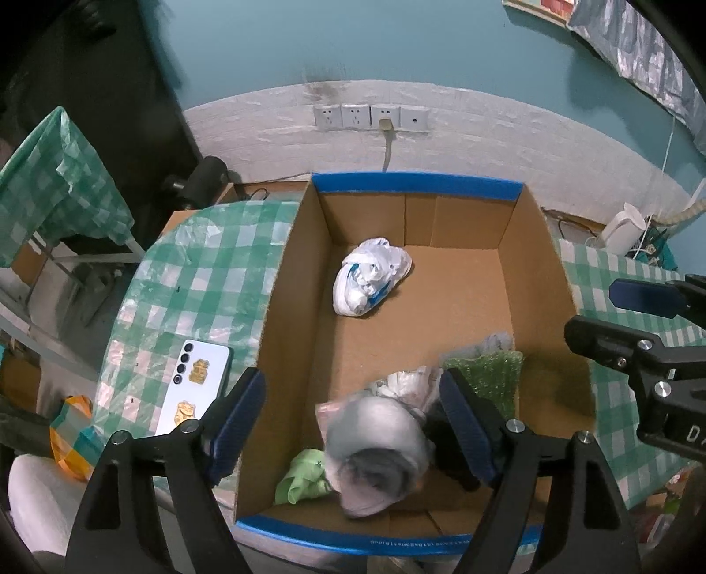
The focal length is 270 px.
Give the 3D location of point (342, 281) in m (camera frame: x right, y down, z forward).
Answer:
(-0.009, -0.017, 0.277)

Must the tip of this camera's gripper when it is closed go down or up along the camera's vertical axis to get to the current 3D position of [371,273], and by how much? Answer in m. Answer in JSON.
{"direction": "up", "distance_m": 0.058}

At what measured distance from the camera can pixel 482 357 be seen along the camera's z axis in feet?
0.691

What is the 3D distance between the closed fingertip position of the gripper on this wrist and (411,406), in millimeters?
82

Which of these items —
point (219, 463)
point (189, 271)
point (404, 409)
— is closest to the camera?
point (219, 463)

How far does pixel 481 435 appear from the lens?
7.0cm

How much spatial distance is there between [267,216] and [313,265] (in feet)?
0.490

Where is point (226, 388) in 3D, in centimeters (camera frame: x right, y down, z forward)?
(-14.2, 10.4, 27.3)

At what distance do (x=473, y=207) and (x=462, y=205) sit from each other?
0.013 m

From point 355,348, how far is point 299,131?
2.504 ft

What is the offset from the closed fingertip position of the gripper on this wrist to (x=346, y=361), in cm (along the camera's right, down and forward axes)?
(-0.4, 3.0, 13.9)

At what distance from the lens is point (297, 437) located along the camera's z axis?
0.222m

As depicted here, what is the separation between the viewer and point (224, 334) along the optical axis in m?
0.307

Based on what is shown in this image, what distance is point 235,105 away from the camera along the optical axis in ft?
2.139

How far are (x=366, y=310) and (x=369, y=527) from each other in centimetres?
20.5

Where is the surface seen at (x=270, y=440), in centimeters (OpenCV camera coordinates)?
(-5.9, 10.4, 17.2)

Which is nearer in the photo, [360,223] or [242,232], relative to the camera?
[360,223]

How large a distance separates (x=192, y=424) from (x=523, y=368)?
0.274 m

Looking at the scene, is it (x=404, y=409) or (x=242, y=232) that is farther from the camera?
(x=242, y=232)

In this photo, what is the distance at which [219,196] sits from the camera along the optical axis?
838 millimetres

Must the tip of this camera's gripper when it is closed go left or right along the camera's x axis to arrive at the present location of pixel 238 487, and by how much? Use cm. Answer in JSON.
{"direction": "left", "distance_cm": 6.7}

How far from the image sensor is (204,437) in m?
0.066

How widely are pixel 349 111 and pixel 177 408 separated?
2.661 ft

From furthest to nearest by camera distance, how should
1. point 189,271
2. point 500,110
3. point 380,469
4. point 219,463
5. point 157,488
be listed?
point 500,110 → point 189,271 → point 157,488 → point 380,469 → point 219,463

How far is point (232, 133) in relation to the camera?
75.1 centimetres

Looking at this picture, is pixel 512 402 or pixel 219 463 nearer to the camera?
pixel 219 463

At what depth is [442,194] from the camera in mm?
252
